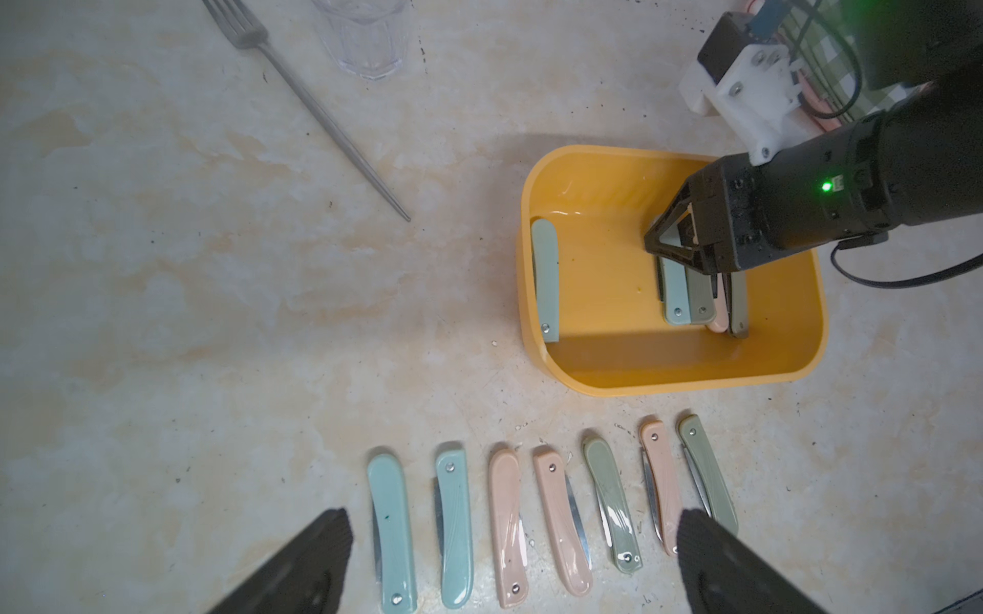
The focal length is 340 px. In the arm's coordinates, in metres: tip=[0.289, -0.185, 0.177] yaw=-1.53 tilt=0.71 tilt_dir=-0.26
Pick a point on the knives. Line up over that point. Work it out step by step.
Knives: at (561, 521)
Spot straight below the gripper: (442, 435)
Gap right in the image ≈ 0.087 m
Gap up in the image ≈ -0.058 m
Image right, in the arm's axes = (cos(yaw), sin(yaw)) = (cos(-1.53), sin(-1.53)) = (0.041, -0.999)
Image up, in the arm's axes = (-sin(yaw), cos(yaw)) = (0.999, 0.041)
Move = gap right × image right + gap up × image up = 0.087 × (0.041, -0.999) + (-0.058) × (0.999, 0.041) = (-0.054, -0.089) m
New position = tip + move = (0.289, -0.185) + (-0.054, -0.089) = (0.235, -0.274) m
Length of the move = √((-0.054)² + (-0.089)²) = 0.104 m
Lined up before the move (within 0.02 m)? 0.104 ≥ 0.02, so no
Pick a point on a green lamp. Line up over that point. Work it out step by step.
Green lamp: at (827, 185)
Spot straight below the gripper: (442, 435)
Gap right in the image ≈ 0.166 m
Gap up in the image ≈ 0.121 m
Image right, in the arm's axes = (cos(yaw), sin(yaw)) = (cos(-1.53), sin(-1.53)) = (0.041, -0.999)
Image up, in the arm's axes = (-sin(yaw), cos(yaw)) = (0.999, 0.041)
Move = gap right × image right + gap up × image up = 0.166 × (0.041, -0.999) + 0.121 × (0.999, 0.041) = (0.128, -0.161) m
New position = tip + move = (0.289, -0.185) + (0.128, -0.161) = (0.417, -0.346) m
Length of the move = √(0.128² + (-0.161)²) = 0.206 m
Lined up before the move (within 0.02 m)? 0.206 ≥ 0.02, so no
